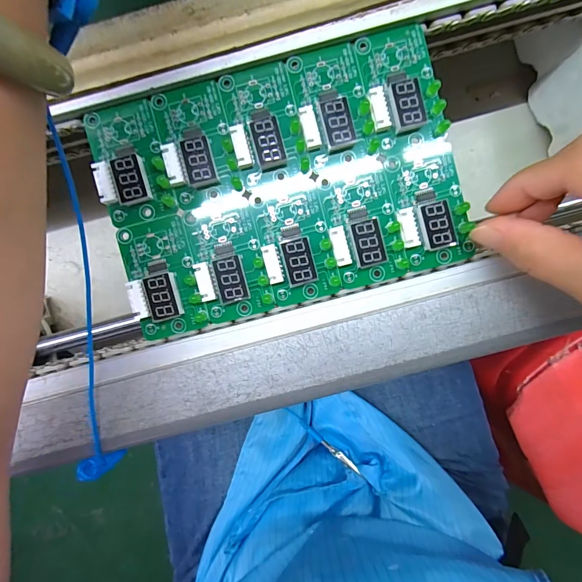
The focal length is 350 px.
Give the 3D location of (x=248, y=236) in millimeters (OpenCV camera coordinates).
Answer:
(-23, -29, 187)

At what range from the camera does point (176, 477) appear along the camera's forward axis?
1.147 ft

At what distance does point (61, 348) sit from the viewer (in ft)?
0.854

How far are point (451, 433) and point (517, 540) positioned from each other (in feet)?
0.345

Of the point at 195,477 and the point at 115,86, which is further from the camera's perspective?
the point at 195,477

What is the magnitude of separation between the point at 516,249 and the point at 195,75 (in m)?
0.177

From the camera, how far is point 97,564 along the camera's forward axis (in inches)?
42.35

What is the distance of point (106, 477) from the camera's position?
41.71 inches

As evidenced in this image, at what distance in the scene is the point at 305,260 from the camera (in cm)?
18.1

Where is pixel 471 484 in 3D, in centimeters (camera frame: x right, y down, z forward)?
(17.4, 18.7, 34.1)

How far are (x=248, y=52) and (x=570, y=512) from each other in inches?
26.77

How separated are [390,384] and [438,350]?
182mm

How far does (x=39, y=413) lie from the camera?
180 millimetres

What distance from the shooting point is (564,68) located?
0.808 ft

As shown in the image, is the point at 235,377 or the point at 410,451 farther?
the point at 410,451

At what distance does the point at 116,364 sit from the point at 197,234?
0.082 m

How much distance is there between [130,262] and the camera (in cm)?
18.8

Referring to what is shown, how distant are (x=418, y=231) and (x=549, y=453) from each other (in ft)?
1.662

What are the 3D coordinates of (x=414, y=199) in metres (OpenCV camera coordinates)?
(0.065, -0.048, 0.186)

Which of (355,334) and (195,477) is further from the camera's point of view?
(195,477)

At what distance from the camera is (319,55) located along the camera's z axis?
183 millimetres
